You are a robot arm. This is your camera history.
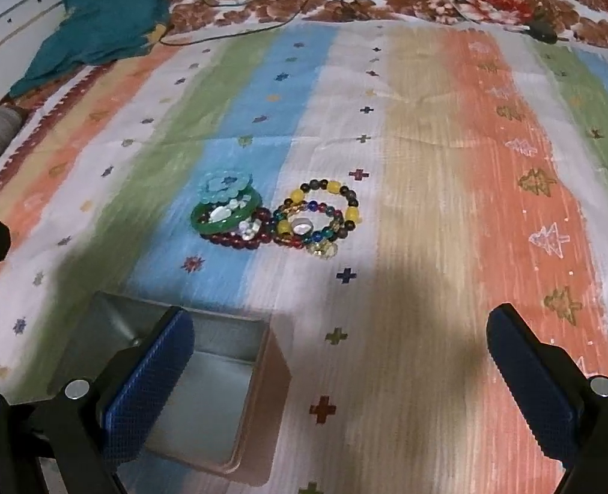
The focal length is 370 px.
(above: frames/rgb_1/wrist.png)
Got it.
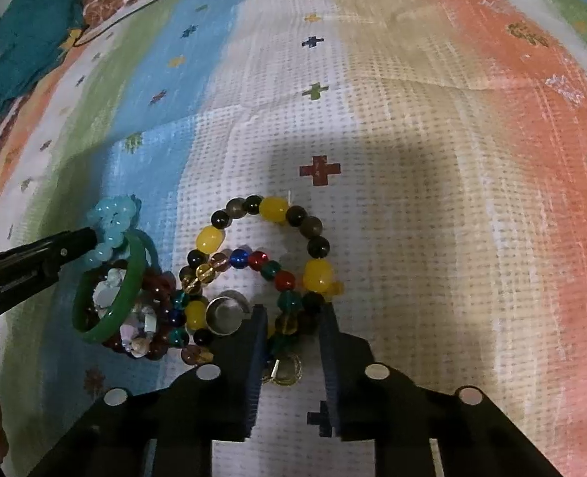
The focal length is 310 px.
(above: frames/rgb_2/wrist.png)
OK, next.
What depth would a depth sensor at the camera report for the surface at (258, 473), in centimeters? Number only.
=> 10.5
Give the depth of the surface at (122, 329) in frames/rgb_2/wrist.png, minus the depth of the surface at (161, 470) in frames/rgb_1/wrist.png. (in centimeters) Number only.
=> -7.9
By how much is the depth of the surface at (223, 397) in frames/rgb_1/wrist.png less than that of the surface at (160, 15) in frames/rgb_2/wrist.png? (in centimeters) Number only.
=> 8.0
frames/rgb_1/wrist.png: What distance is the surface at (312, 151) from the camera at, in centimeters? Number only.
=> 39.9
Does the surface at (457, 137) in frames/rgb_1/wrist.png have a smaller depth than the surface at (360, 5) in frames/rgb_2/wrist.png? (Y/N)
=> N
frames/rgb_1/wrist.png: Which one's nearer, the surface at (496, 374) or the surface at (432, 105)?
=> surface at (496, 374)
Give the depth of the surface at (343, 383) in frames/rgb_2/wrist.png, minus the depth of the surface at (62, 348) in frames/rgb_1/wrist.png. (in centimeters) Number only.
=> -20.6
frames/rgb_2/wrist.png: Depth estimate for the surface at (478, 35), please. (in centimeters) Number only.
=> 16.8
